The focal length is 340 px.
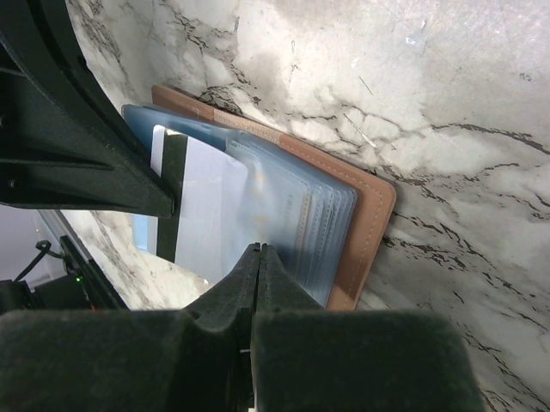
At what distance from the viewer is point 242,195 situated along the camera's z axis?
0.153m

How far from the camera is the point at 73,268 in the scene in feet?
1.693

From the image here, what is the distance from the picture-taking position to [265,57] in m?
0.145

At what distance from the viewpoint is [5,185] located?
156mm

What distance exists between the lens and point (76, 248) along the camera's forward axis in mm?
505

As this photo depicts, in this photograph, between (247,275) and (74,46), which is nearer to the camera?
(247,275)

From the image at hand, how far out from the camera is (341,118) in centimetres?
12.8

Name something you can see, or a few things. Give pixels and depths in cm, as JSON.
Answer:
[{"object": "card holder", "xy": [374, 215], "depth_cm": 12.2}]

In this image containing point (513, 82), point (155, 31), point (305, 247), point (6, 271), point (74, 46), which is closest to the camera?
point (513, 82)

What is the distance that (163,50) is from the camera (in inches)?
7.72

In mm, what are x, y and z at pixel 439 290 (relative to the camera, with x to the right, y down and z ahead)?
(58, 30, 120)

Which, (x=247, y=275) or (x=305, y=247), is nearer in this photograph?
(x=247, y=275)

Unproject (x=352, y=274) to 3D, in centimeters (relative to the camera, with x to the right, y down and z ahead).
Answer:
(3.0, 2.6, 13.5)

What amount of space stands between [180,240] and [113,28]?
15.9cm

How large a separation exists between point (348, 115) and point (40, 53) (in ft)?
0.415

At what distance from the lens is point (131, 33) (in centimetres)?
21.6

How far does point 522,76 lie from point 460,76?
0.050 ft

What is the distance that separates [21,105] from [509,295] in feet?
0.660
